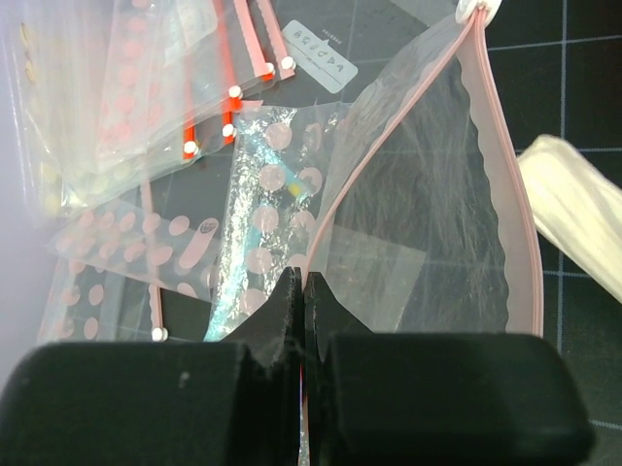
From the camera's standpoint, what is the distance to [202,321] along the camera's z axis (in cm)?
40.5

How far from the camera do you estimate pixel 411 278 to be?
336 millimetres

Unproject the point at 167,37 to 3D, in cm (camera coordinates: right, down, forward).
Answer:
(-19.4, -26.6, 50.8)

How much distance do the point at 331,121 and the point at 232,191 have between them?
0.133 meters

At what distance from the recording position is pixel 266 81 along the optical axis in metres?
0.443

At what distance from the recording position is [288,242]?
39.1cm

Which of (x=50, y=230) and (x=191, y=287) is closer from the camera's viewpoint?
(x=191, y=287)

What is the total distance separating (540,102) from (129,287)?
47.0 cm

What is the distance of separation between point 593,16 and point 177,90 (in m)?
0.446

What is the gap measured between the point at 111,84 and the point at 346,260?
407 mm

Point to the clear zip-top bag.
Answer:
[418,205]

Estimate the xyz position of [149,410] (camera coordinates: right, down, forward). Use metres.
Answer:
(-0.013, 0.014, 0.030)

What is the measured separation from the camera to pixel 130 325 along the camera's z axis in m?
0.432

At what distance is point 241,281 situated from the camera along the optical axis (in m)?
0.394

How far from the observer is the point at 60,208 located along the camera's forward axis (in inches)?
19.33

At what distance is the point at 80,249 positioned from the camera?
47.0 centimetres

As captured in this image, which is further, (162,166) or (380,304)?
(162,166)

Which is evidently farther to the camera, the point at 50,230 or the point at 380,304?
the point at 50,230
